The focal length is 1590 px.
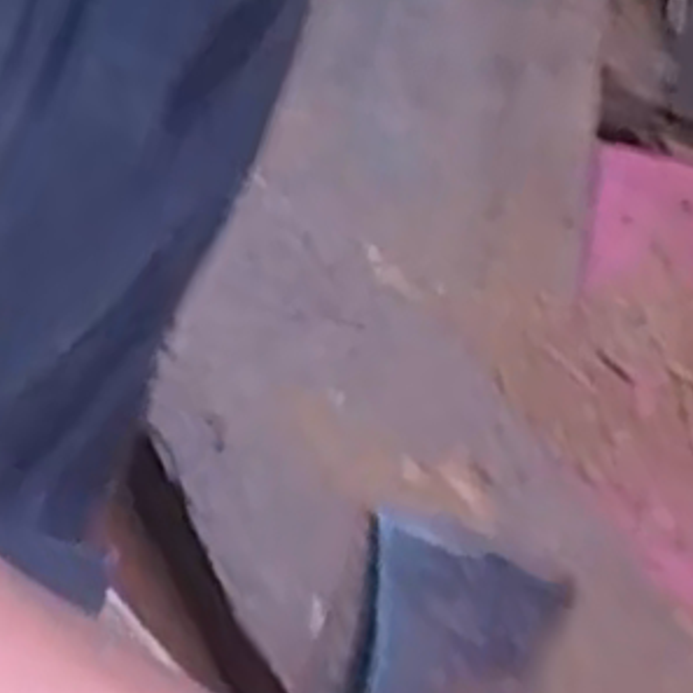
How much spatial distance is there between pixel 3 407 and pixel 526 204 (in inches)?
15.59

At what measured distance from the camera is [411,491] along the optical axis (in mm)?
640

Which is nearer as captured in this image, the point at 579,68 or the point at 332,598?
the point at 332,598

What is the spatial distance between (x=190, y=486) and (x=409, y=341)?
4.52 inches

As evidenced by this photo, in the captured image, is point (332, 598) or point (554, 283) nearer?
point (332, 598)

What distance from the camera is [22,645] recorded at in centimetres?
37.9

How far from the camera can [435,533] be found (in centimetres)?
62.7

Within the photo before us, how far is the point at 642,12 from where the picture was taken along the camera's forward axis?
0.91m

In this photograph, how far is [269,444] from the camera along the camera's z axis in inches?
25.57

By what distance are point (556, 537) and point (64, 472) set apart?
0.22m

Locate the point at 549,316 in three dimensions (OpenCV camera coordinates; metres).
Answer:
(0.096, -0.015, 0.764)

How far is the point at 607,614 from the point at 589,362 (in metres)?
0.17

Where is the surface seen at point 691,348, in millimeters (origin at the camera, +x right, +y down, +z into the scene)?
(163, 0, 766)

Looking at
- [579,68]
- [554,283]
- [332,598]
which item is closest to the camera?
[332,598]

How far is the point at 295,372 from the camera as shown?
2.197ft

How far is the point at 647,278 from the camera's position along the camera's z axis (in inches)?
31.08

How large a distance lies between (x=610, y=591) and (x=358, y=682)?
0.337 ft

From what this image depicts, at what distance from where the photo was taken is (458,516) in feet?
2.10

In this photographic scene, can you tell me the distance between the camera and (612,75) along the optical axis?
86.8 cm

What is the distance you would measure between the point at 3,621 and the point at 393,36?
1.652 feet

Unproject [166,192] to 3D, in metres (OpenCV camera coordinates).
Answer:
(-0.053, -0.046, 0.470)

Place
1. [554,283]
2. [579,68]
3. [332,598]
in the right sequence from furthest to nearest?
[579,68]
[554,283]
[332,598]
